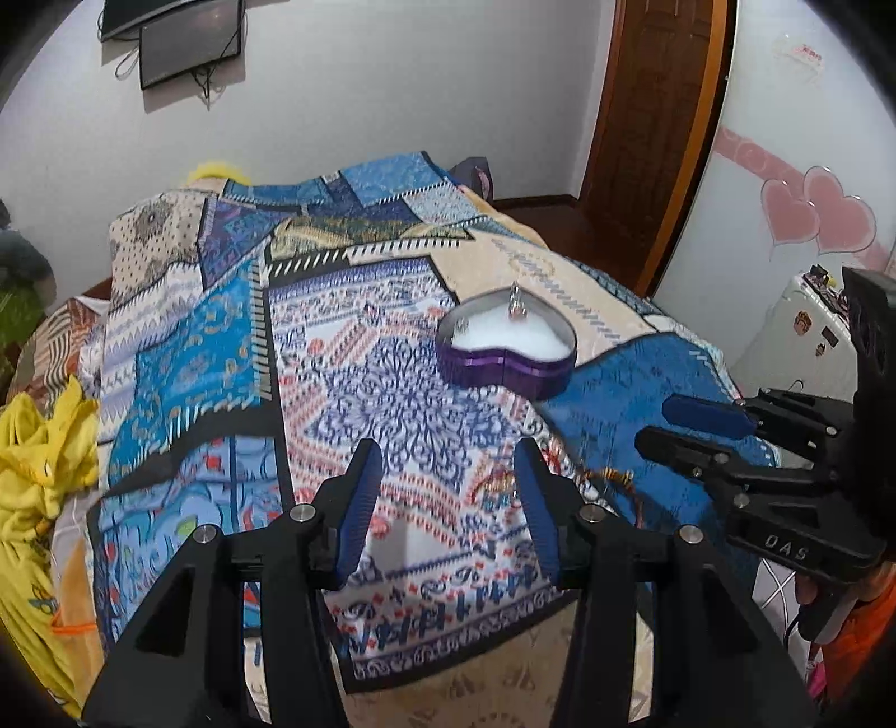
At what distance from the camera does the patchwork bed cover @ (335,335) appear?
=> Around 28 cm.
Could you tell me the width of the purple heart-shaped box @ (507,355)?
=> That'd be about 10 cm.
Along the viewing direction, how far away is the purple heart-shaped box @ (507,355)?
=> Roughly 23 cm from the viewpoint.
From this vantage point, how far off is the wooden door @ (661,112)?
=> Depth: 120 cm.
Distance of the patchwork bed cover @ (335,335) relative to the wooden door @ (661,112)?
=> Just about 202 cm.
